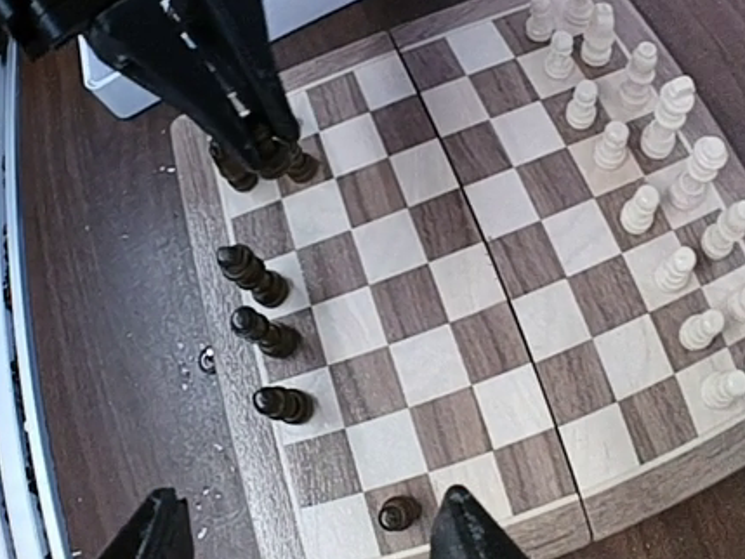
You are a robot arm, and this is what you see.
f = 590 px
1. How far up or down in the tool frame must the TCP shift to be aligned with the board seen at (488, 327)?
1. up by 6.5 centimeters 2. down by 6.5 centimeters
2. down by 6.5 centimeters
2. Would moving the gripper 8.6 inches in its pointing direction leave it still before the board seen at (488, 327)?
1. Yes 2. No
2. No
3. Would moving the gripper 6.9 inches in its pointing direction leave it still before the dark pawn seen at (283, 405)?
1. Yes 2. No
2. No
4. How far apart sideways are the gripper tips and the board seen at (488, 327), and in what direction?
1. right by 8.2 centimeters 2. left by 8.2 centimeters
1. right by 8.2 centimeters
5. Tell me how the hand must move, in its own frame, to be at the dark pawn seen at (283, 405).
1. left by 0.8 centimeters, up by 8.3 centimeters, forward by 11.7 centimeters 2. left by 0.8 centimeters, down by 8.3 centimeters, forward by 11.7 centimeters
2. left by 0.8 centimeters, down by 8.3 centimeters, forward by 11.7 centimeters
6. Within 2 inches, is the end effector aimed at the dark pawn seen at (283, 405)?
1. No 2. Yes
1. No
